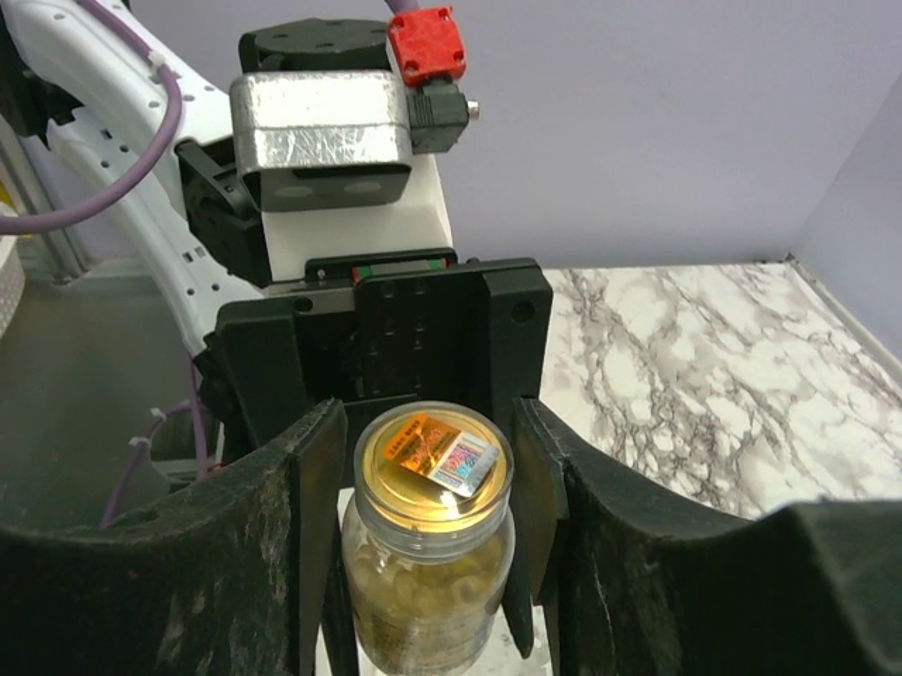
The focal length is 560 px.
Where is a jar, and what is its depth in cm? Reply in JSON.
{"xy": [427, 548], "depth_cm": 13.3}
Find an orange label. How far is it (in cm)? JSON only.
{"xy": [417, 447], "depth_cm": 14.2}
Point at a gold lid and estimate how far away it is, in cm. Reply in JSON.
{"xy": [417, 506], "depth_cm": 13.1}
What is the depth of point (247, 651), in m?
0.074
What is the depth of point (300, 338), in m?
0.179
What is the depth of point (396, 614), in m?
0.148
